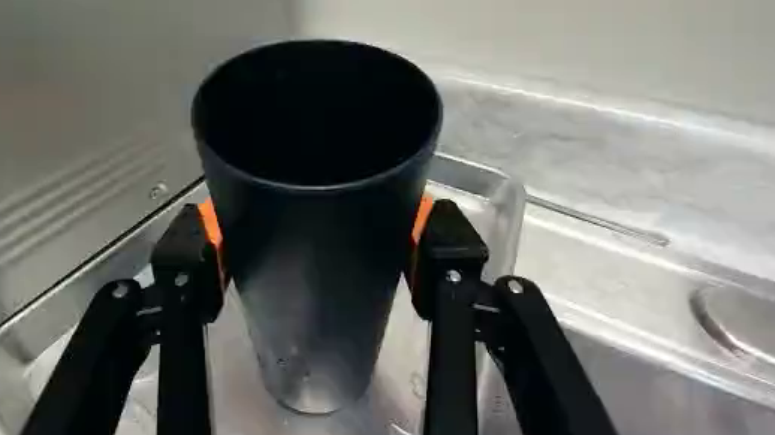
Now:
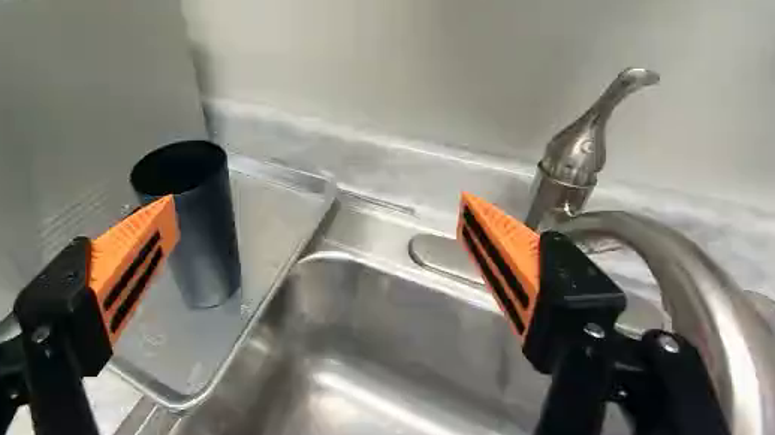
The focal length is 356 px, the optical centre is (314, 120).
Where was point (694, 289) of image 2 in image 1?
out of view
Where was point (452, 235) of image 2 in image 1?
[762, 291]
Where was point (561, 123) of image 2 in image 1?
out of view
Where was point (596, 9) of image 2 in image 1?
out of view
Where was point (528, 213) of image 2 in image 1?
out of view
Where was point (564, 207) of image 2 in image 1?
out of view
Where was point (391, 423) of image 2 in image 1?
out of view
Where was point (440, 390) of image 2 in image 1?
out of view
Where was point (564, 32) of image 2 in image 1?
out of view
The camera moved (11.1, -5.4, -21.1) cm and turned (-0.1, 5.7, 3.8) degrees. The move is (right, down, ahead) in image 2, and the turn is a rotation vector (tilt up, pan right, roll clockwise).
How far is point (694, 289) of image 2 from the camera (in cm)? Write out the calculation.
Same point in image 1: out of view, so can't triangulate
Depth by eye: about 17.8 cm
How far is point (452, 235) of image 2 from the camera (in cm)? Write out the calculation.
Same point in image 1: (762, 291)
Lens distortion: too large to triangulate
Depth by eye: about 46.5 cm
